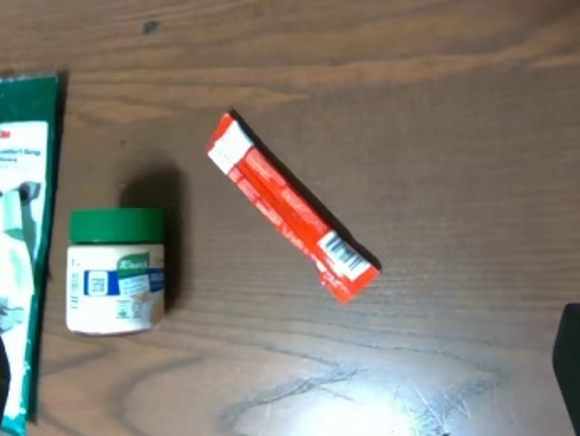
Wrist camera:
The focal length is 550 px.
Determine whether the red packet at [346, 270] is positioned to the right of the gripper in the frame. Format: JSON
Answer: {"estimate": true}
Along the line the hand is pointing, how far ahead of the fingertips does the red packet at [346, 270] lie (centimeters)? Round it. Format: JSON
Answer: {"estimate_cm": 21}
